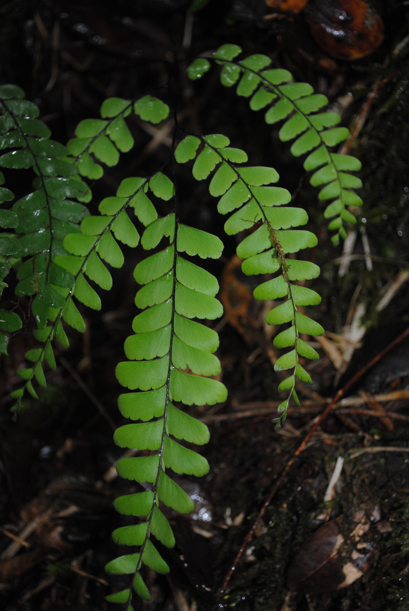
[request] What is the depth value of the maidenhair fern leaf @ [293, 128] in cm? Return JSON.
[reply] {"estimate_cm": 16.1}
[request] Determine whether the curled dry leaf fragment @ [327, 561] is positioned at a distance of less than 11 cm from the camera. Return JSON.
[reply] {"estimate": false}
[request] how far apart the maidenhair fern leaf @ [293, 128] and the fern frond @ [164, 381]
Answer in cm. Return JSON.
[reply] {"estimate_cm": 10.9}
[request] Which is further off, the fern frond @ [164, 381] or the spot at pixel [373, 223]? Return JSON.
[reply] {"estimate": "spot at pixel [373, 223]"}
[request] Out of the spot at pixel [172, 289] and the spot at pixel [28, 449], which is closer in? Return JSON.
[reply] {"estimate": "spot at pixel [172, 289]"}
[request] Along the viewing direction, how far away is the spot at pixel [297, 36] in cm? Return JSON.
[reply] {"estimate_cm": 17.9}
[request] How long would a straight line from the curled dry leaf fragment @ [327, 561] to the spot at pixel [373, 223] be in cm? Return JSON.
[reply] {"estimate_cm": 14.9}
